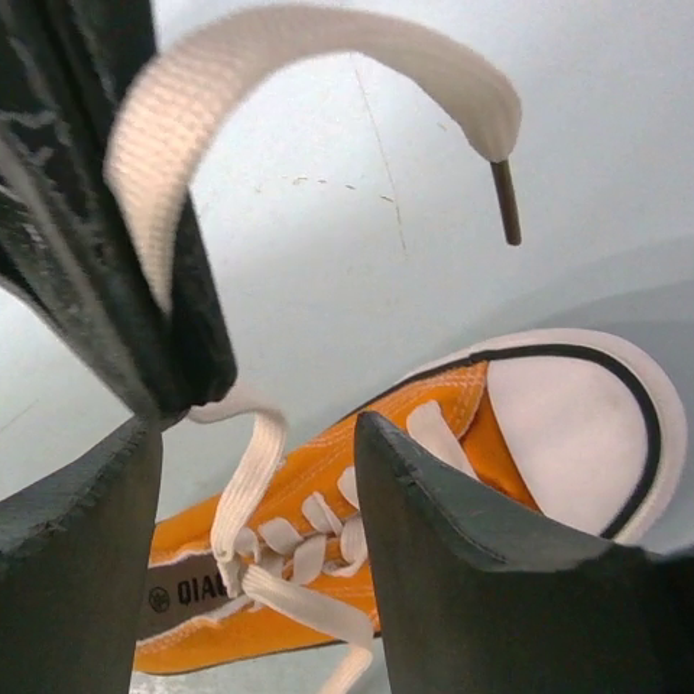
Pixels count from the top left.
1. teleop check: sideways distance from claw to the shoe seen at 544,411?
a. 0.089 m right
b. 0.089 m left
a
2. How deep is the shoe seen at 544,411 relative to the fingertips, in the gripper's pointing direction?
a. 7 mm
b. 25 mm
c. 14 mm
b
